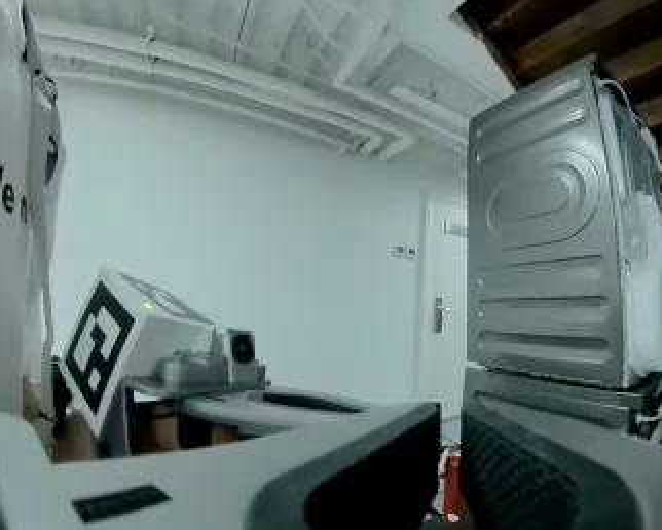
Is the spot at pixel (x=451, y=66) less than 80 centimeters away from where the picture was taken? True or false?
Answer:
False
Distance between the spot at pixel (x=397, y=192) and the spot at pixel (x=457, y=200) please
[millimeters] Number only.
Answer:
669
